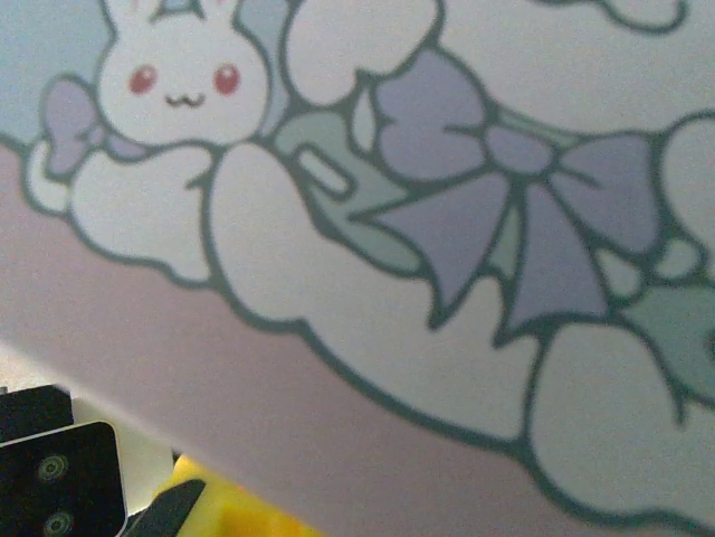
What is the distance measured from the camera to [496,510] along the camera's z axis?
51 mm
